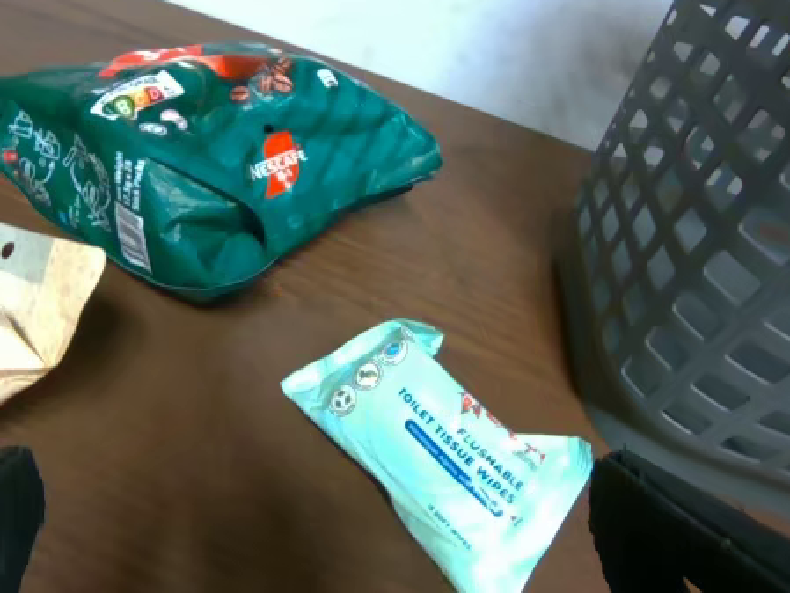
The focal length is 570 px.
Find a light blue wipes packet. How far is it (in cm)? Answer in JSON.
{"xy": [482, 484], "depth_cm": 22.0}
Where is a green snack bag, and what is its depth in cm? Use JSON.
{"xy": [194, 152], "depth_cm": 27.6}
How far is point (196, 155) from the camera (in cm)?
27.5
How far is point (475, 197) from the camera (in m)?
0.46
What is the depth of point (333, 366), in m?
0.27
